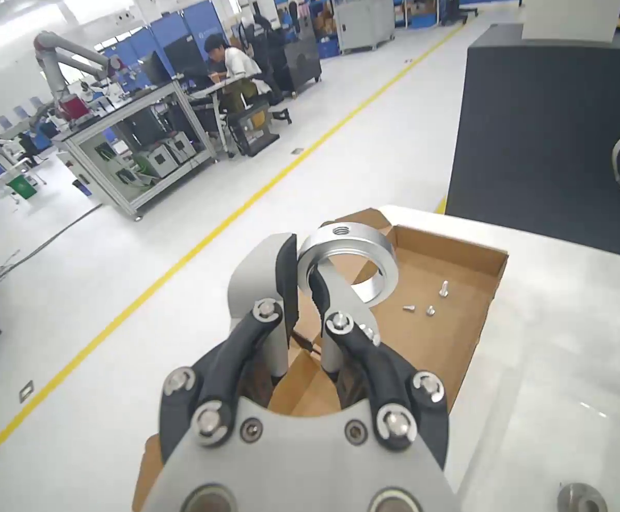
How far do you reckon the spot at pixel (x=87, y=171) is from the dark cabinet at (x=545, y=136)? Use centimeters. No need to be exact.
Close to 314 centimeters.
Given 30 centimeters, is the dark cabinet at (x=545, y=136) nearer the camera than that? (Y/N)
N
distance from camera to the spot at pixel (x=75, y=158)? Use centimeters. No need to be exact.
Close to 202 centimeters.
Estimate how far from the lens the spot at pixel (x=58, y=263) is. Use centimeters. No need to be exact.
I'd say 238 centimeters.
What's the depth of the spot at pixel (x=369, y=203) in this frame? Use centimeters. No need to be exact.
184 centimeters.
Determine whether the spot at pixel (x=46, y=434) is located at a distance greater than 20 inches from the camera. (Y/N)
Y
